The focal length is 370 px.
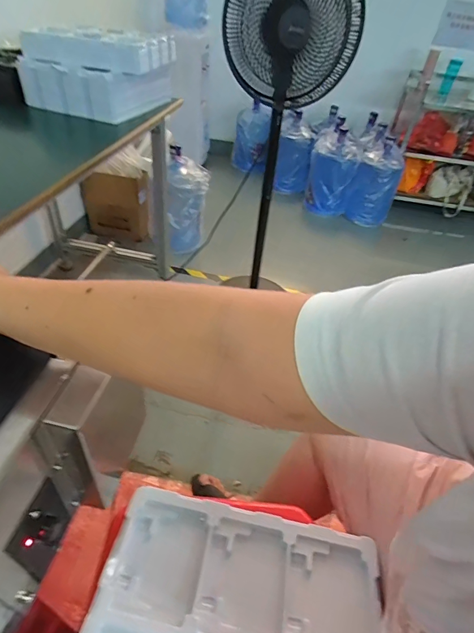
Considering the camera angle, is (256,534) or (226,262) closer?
(256,534)

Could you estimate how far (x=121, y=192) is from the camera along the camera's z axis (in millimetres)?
1767

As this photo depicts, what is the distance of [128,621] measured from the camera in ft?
1.293

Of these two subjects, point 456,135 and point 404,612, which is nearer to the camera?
point 404,612

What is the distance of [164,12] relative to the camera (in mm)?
2059

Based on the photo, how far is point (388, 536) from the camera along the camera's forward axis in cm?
44.0

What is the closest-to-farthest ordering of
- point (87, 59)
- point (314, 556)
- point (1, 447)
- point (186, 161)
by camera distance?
point (1, 447) → point (314, 556) → point (87, 59) → point (186, 161)

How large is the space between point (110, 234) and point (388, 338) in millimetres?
1935

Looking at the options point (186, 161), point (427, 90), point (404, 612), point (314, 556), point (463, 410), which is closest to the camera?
point (463, 410)

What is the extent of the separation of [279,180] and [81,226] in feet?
4.024

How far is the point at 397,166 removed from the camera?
203.0 cm

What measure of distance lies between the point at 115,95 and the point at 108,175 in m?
0.818

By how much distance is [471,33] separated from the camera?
192.7 cm

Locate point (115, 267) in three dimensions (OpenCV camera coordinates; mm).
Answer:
(-548, -220, 1663)

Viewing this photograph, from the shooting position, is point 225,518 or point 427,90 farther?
point 427,90

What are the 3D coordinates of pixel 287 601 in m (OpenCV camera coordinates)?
(0.059, 0.329, 0.429)

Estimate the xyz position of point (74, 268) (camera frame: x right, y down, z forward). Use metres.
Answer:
(-0.776, -0.232, 1.771)

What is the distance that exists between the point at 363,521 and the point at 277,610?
164mm

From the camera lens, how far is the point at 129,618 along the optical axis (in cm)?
39.6

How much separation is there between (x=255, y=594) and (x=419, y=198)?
2.370m

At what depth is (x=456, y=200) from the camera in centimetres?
227.8

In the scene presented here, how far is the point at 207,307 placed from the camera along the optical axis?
0.798 feet

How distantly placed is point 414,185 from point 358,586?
2.253 m
